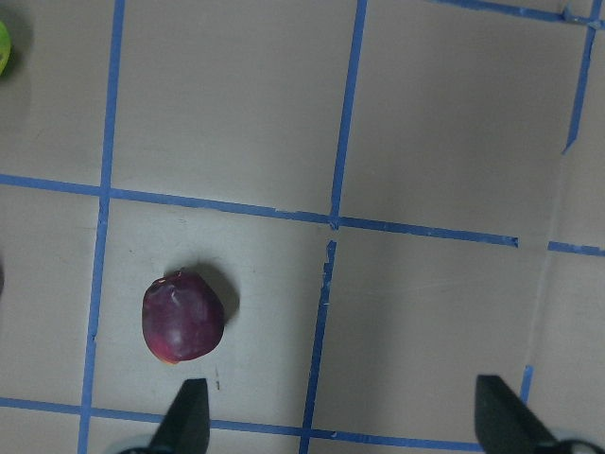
Quick one: depth of the spot at (217, 318) in cm? Just the number.
=> 42.2
Give me the range from the camera to the spot at (537, 389). (Unit: cm) Just the number.
=> 49.6
Of the two, the spot at (347, 127) and the spot at (201, 433), which one is farther back?
=> spot at (347, 127)
From this vantage point, how far off is the spot at (58, 38) in cm? Just the number.
=> 43.6
